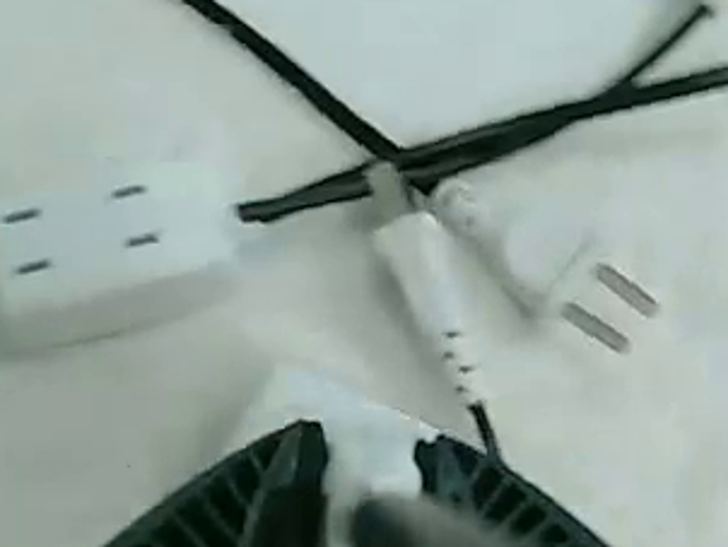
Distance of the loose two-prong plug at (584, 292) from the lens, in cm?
23.7 cm

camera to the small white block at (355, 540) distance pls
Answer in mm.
114 mm

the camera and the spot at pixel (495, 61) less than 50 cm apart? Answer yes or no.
Yes

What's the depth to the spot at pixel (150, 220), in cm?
22.6 cm

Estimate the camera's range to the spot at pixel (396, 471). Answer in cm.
11.9 cm

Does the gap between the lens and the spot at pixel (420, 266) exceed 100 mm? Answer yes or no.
Yes

